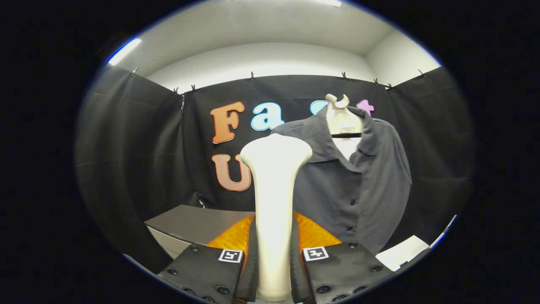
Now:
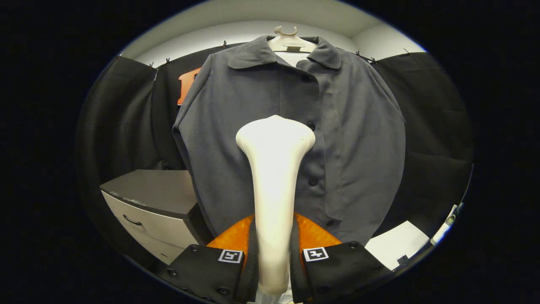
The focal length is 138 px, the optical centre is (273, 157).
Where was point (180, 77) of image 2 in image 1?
[212, 112]
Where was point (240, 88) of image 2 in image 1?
[314, 179]
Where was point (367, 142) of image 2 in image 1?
[383, 204]
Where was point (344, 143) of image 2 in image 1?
[370, 208]
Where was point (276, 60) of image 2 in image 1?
[338, 157]
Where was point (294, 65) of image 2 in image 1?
[348, 158]
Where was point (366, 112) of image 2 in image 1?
[386, 184]
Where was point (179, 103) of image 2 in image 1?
[213, 139]
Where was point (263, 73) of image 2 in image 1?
[328, 166]
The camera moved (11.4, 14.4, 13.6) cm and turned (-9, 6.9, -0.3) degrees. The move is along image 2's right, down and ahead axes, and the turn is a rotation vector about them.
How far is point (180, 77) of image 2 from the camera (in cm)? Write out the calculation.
Match in image 1: (212, 112)
Lens distortion: too large to triangulate
Depth ≈ 72.4 cm
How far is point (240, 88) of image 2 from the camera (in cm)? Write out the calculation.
Match in image 1: (314, 179)
Lens distortion: too large to triangulate
Depth ≈ 20.0 cm
